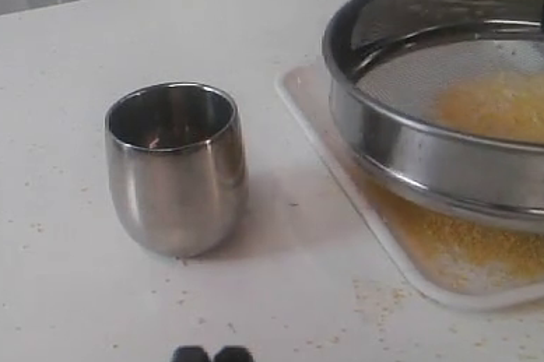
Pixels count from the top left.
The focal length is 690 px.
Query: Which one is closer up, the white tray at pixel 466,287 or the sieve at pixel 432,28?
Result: the white tray
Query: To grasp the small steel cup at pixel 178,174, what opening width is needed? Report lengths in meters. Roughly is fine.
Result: 0.07 meters
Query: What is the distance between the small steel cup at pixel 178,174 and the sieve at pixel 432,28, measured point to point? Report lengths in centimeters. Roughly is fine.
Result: 25 centimeters
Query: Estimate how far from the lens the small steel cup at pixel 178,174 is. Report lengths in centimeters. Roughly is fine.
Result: 32 centimeters
